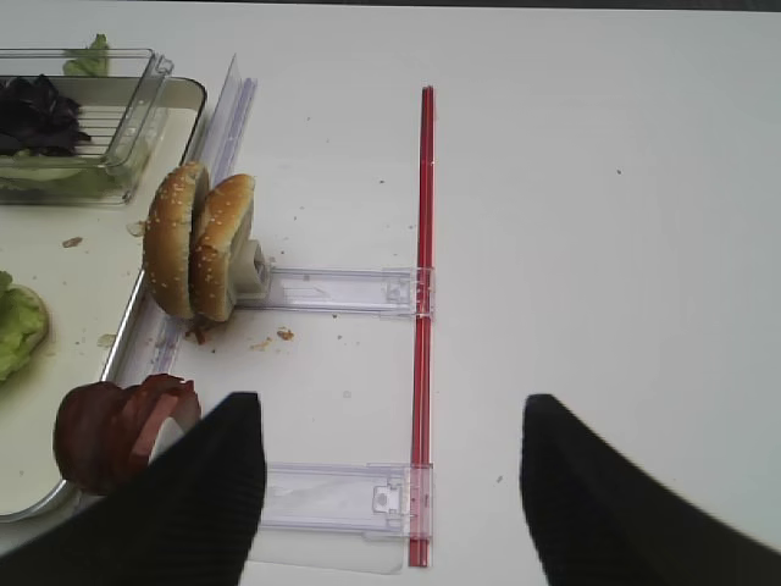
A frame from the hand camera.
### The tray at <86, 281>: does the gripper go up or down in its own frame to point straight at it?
Down.

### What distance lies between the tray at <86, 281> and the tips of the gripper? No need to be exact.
364 millimeters.

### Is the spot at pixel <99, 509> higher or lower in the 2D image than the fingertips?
Lower.

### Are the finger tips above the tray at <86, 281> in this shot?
No.

